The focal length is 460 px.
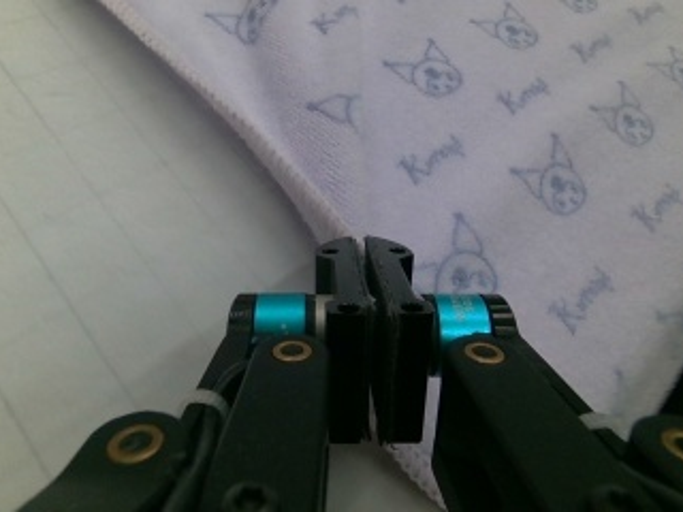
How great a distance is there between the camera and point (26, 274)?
10.4 cm

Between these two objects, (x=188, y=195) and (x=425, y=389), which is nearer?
(x=425, y=389)

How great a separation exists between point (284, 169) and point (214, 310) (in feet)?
0.13

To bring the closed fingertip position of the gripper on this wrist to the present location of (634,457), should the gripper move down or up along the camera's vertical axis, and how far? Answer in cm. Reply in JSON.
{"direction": "down", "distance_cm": 1.7}

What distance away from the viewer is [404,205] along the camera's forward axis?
0.13 meters

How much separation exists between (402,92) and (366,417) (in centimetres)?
11.9

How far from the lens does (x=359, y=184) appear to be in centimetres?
12.5

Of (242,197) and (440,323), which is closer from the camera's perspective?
(440,323)

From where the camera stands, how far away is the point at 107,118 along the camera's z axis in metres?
0.13

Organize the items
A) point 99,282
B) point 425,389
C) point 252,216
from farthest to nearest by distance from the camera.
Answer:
point 252,216 → point 99,282 → point 425,389

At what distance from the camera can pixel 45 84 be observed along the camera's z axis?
130 millimetres

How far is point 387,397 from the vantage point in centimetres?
8.0

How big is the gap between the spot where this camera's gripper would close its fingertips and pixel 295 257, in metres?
0.02

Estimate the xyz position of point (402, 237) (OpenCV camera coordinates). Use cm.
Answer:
(1.6, -0.5, 12.2)

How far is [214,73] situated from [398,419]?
10.7 cm

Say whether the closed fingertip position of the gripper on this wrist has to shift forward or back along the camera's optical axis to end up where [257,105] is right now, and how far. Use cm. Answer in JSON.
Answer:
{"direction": "forward", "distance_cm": 1.8}

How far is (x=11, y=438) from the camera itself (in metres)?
0.09

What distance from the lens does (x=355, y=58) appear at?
0.16 meters

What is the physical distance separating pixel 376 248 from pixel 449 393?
0.117ft

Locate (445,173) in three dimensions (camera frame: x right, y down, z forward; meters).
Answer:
(0.031, -0.025, 0.142)

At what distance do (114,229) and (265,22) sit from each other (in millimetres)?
88

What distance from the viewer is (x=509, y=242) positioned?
136mm

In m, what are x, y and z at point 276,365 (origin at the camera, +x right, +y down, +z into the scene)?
(-0.010, 0.016, 0.067)

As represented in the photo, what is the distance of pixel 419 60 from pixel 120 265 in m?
0.13

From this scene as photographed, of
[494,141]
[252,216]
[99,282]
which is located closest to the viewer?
[99,282]

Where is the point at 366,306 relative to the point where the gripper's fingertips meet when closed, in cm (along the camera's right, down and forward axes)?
(0.1, 0.1, -3.5)

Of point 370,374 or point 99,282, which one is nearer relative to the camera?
point 370,374
